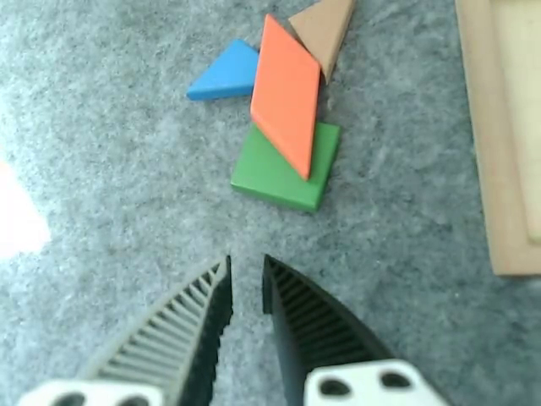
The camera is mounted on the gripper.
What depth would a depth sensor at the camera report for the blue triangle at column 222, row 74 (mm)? 154
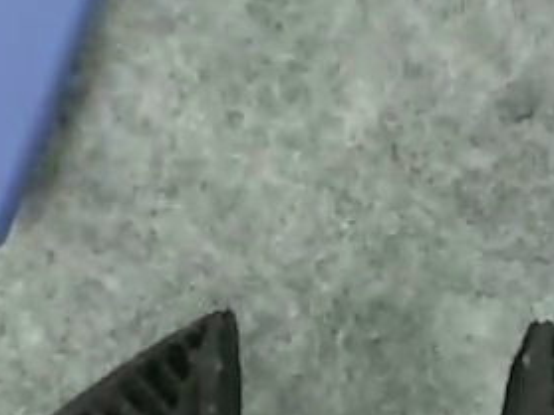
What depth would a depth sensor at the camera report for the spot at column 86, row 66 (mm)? 126
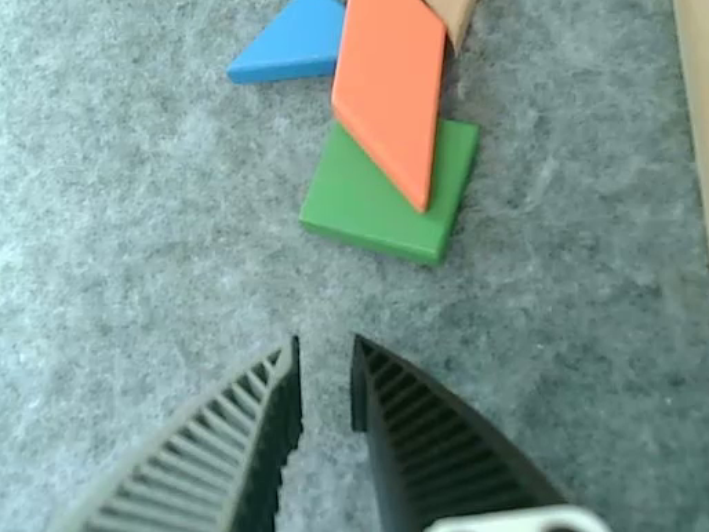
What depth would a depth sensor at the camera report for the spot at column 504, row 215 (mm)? 138
